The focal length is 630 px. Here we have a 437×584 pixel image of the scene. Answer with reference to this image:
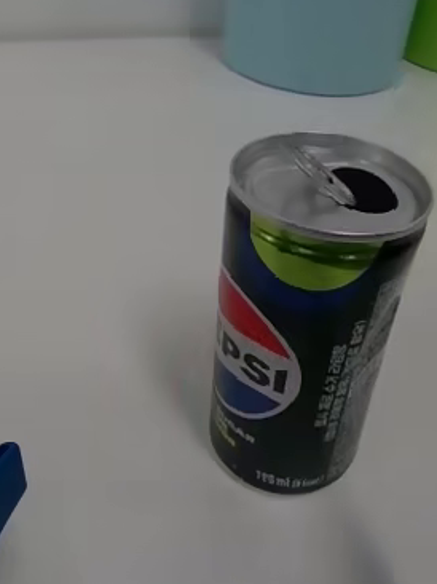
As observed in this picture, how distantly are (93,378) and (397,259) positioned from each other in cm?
12.7

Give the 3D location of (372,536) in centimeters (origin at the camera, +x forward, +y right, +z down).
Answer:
(18.6, 4.6, 7.3)

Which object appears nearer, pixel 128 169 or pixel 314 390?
pixel 314 390

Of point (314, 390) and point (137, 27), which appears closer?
point (314, 390)

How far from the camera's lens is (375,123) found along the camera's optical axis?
1.419 feet

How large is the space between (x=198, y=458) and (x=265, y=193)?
96 millimetres

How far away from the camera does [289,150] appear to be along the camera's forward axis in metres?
0.169

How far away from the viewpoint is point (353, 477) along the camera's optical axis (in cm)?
20.1

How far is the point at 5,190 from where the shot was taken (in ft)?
1.095

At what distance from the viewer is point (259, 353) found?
166 mm

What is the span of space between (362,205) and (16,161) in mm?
257

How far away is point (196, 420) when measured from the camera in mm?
218

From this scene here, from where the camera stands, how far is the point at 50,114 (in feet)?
1.359

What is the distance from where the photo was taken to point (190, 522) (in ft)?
0.619

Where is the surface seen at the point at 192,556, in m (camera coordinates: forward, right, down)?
(0.181, -0.007, 0.075)

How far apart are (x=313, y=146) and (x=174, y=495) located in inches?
4.45

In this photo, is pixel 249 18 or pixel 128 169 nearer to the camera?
pixel 128 169

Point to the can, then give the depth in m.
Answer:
[311,316], 0.152 m
